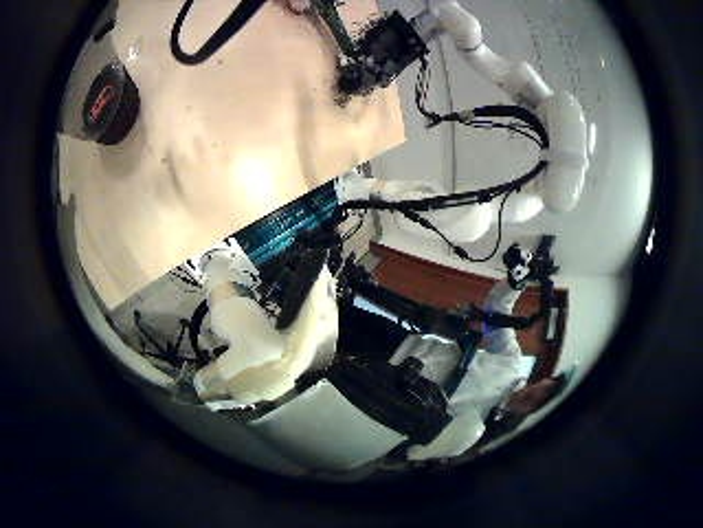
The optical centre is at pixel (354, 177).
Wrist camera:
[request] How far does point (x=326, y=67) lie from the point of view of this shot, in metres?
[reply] 0.418 metres
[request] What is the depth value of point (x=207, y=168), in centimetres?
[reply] 24.6 centimetres
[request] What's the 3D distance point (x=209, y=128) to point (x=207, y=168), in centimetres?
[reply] 7.5 centimetres
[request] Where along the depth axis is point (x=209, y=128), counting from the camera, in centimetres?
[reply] 24.1 centimetres
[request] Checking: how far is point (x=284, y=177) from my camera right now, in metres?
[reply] 0.369 metres
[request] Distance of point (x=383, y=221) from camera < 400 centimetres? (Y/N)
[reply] Y
